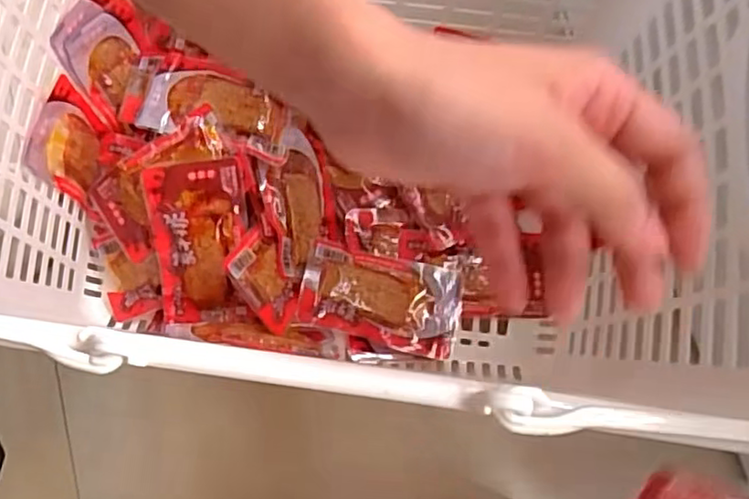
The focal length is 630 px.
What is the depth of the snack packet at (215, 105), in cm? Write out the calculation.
Edges: (144, 95), (289, 122)
True span ≈ 10.5 cm
Span in the image = √((289 - 144)² + (122 - 95)²) = 147 px
Depth = focal length × true span / span in the image = 630 × 10.5 / 147 = 45.0 cm
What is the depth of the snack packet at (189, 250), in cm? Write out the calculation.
Edges: (180, 160), (207, 321)
True span ≈ 11.4 cm
Span in the image = √((207 - 180)² + (321 - 160)²) = 163 px
Depth = focal length × true span / span in the image = 630 × 11.4 / 163 = 44.1 cm
